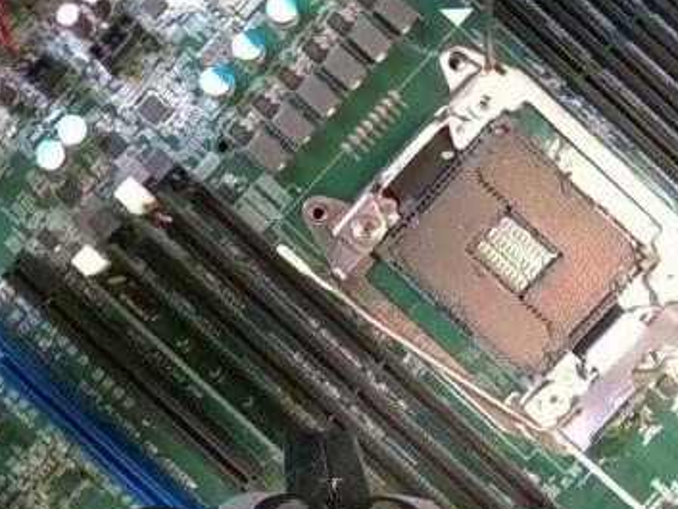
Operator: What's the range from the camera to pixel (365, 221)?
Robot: approx. 0.21 m
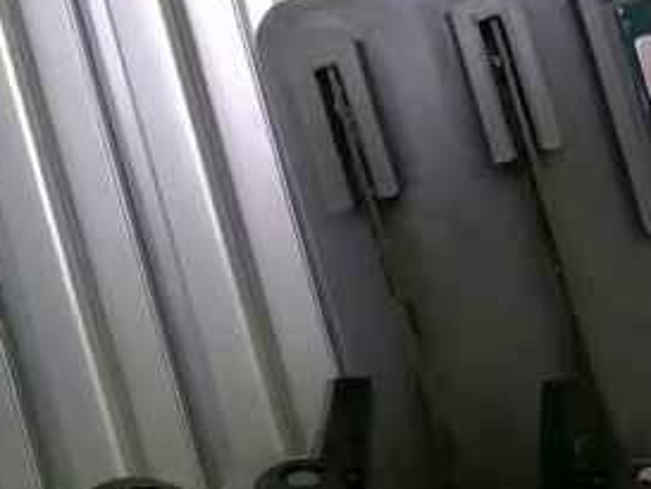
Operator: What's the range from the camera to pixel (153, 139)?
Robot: approx. 0.24 m
